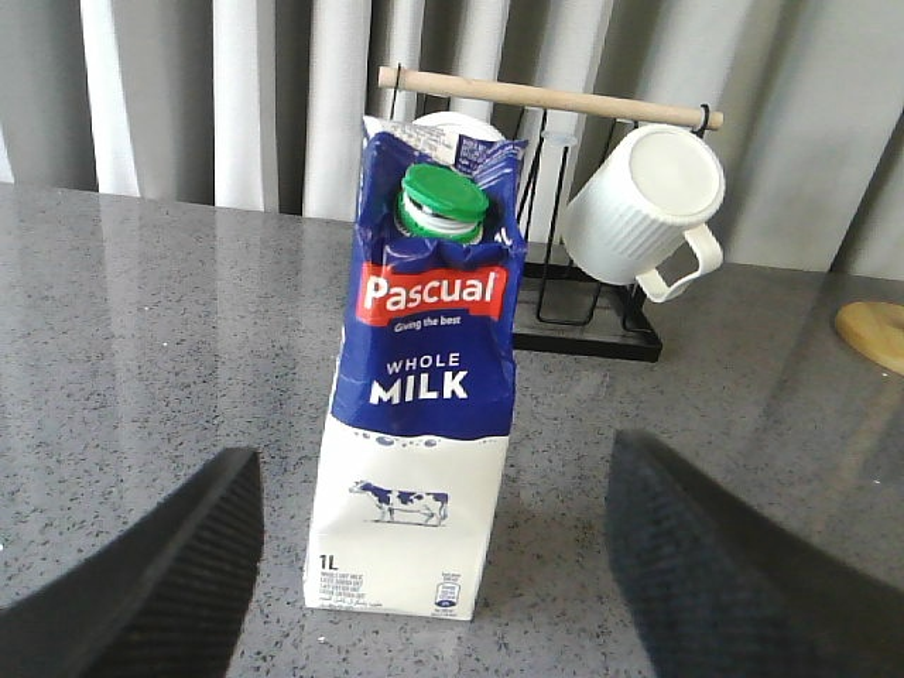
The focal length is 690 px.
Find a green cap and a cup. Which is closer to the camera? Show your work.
Green cap: pixel (434, 187), depth ≈ 22.9 cm
Cup: pixel (651, 198), depth ≈ 43.6 cm
Depths: 22.9 < 43.6
Closer to the camera: green cap
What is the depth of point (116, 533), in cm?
32.6
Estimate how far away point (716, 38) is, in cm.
59.0
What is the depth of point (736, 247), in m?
0.730
